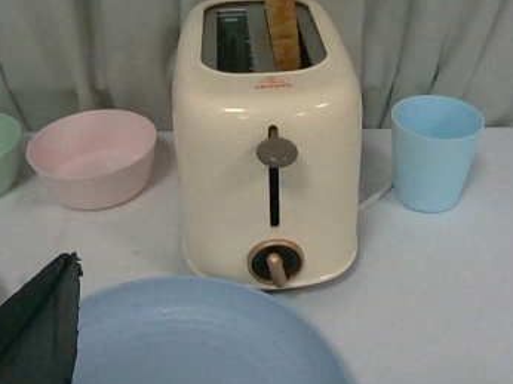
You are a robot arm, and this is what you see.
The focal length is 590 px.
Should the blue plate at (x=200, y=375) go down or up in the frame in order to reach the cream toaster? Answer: up
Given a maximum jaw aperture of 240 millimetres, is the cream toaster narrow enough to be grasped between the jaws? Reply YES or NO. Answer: YES
